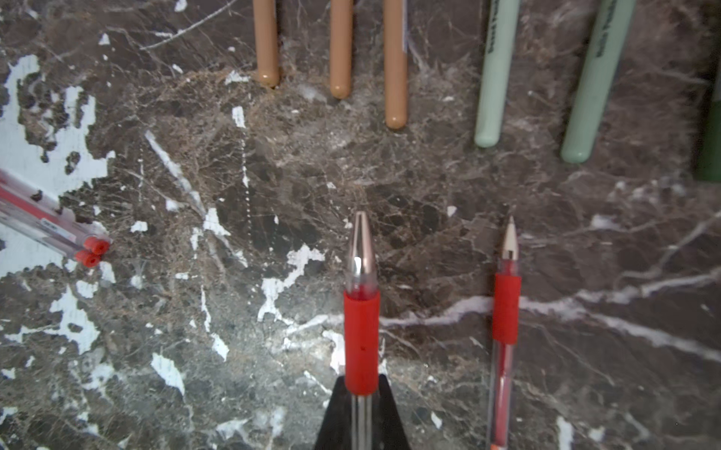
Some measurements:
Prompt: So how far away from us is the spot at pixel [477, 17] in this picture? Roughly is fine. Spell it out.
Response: Five inches

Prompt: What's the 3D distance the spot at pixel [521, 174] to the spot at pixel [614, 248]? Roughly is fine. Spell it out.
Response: Two inches

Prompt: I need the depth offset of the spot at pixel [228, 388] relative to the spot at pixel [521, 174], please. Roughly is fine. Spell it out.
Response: One inch

